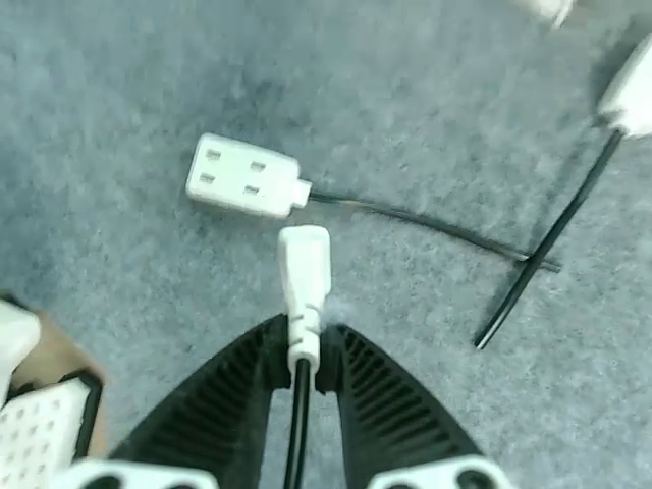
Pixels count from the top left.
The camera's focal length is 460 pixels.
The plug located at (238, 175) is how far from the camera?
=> 21.5 cm.
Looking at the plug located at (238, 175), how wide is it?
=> 3.1 cm.
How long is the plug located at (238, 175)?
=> 5.6 cm.
